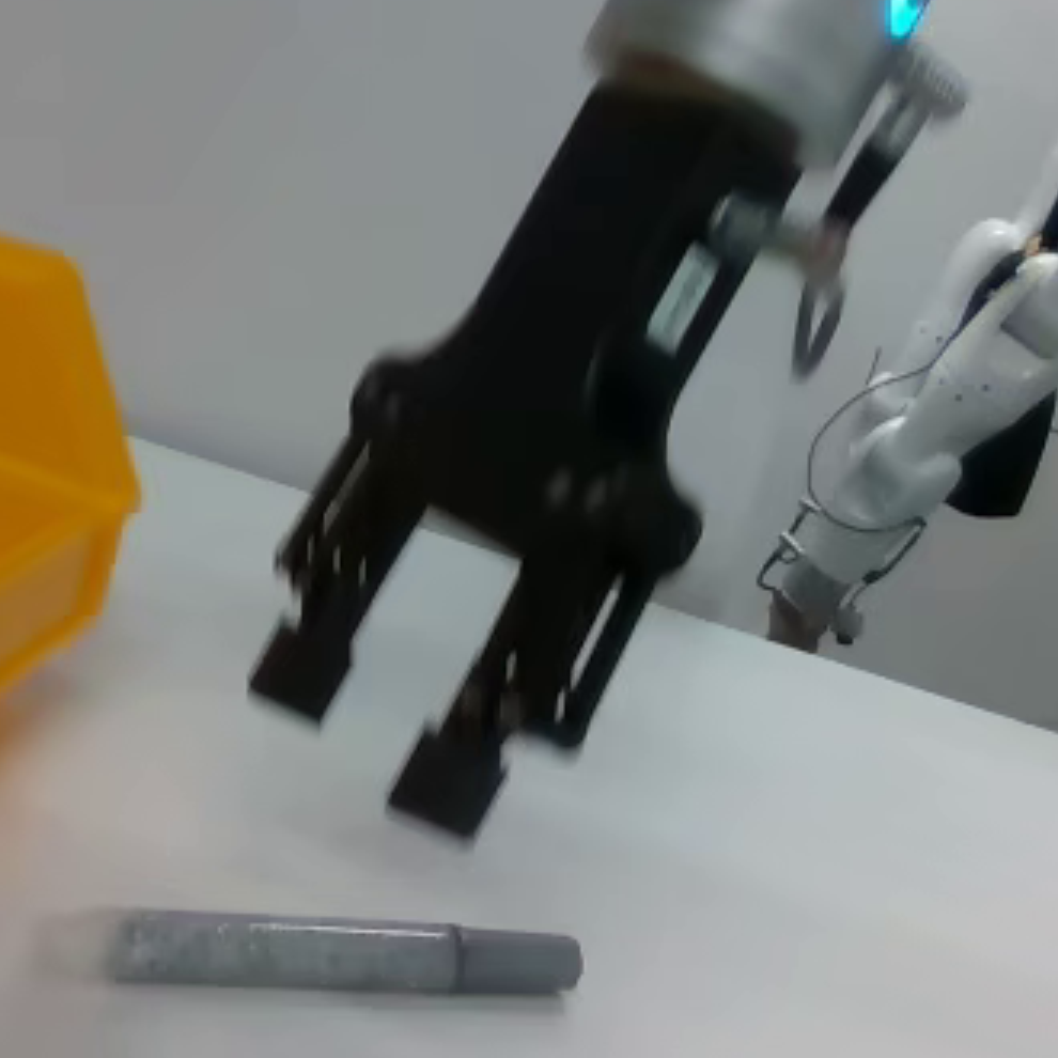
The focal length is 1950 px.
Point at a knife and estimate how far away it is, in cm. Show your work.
Location: (341, 953)
Edge pixels: (45, 943), (580, 964)
Size in the image = √((580 - 45)² + (964 - 943)²) = 535 px
Real size ≈ 12.5 cm
Depth = focal length × real size / size in the image = 1950 × 12.5 / 535 = 45.6 cm
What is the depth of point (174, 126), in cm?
83.6
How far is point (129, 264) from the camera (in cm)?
85.0
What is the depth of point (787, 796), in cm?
60.5
